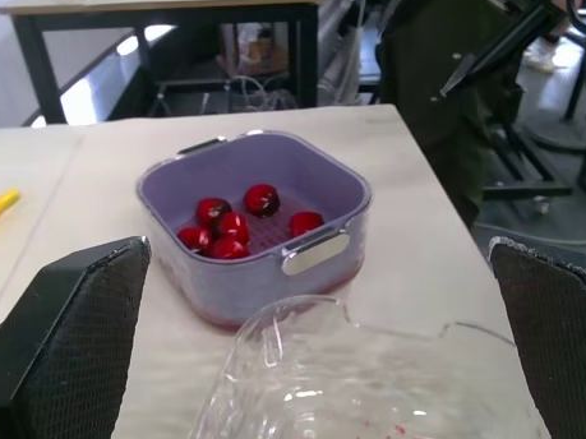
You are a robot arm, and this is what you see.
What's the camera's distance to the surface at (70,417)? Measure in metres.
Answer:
0.065
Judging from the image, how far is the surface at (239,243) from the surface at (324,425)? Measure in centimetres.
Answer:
15.4
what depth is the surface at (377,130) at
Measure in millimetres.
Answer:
603
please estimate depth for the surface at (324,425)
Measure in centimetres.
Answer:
29.8
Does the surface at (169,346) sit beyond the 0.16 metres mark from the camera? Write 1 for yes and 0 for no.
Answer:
1
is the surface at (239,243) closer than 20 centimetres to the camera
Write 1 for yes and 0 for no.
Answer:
0
